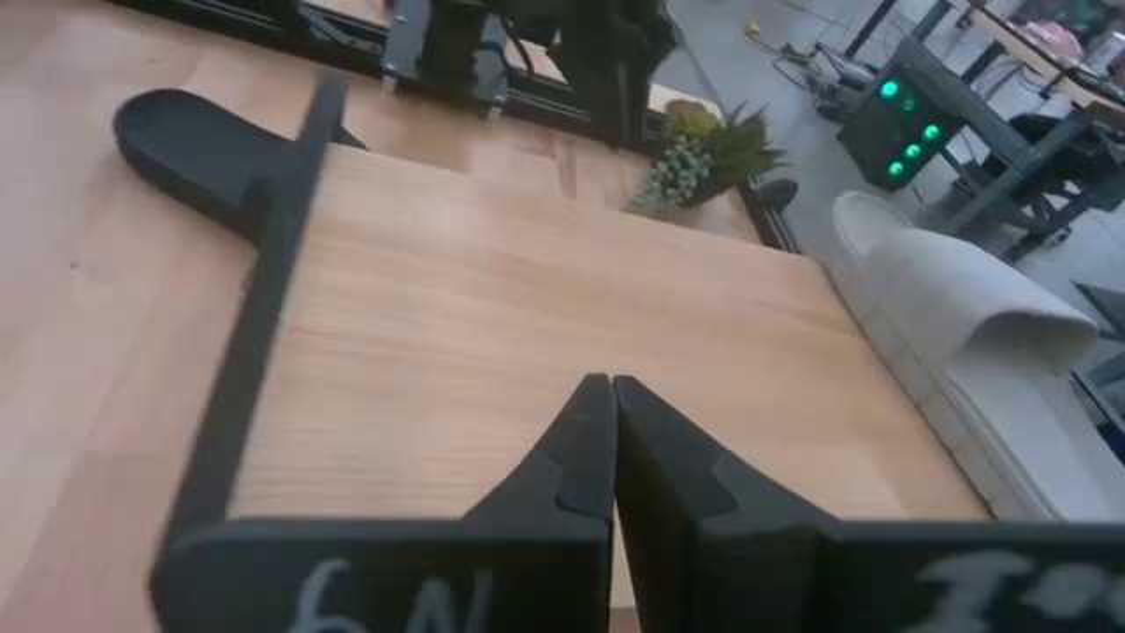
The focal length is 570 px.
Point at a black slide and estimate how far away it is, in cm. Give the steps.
Location: (197, 150)
Opposite edges: (117, 116), (249, 181)
Apparent size = √((249 − 117)² + (181 − 116)²) = 147 px
Real size ≈ 9.7 cm
Distance = focal length × real size ÷ apparent size = 570 × 9.7 ÷ 147 = 37.6 cm
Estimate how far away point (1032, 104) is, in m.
3.045
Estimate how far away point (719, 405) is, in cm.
23.7
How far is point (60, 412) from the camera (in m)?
0.278
